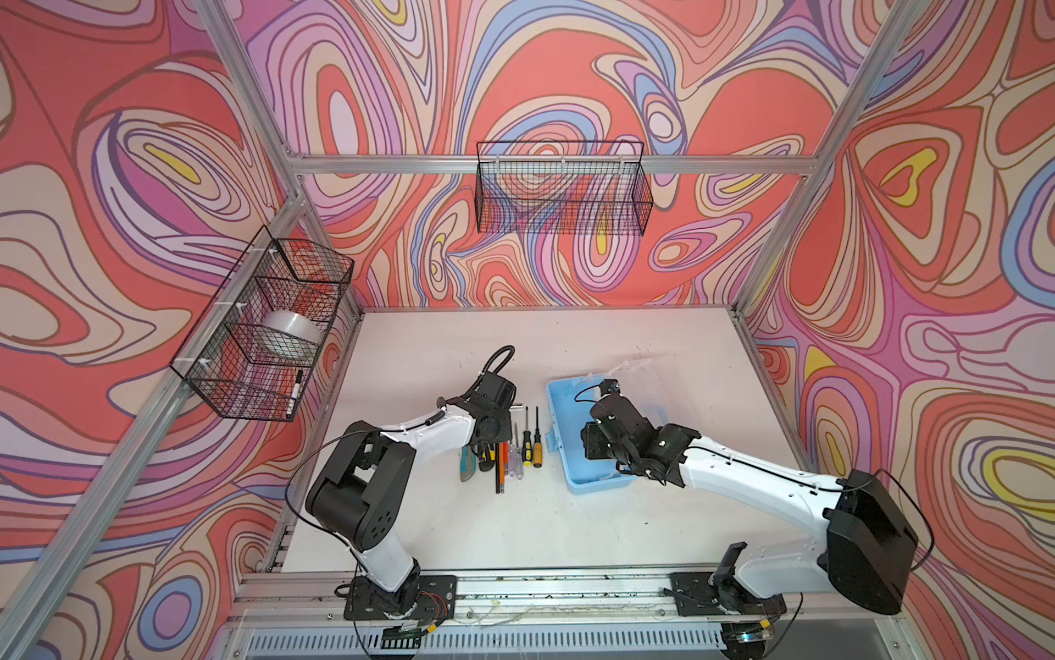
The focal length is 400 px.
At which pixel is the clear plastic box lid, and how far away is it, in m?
(647, 384), 0.958 m
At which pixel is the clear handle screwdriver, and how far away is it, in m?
(516, 455), 0.925 m
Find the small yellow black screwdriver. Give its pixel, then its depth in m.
(527, 435), 0.957 m
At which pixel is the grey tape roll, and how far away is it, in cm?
(285, 335), 70.7 cm
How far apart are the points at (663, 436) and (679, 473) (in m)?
0.060
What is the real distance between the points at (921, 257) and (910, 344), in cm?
14.9
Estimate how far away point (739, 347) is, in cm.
115.9
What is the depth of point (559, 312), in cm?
126.7
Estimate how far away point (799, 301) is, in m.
1.017
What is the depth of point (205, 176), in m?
0.701
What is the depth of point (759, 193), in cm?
100.6
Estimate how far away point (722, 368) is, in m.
1.113
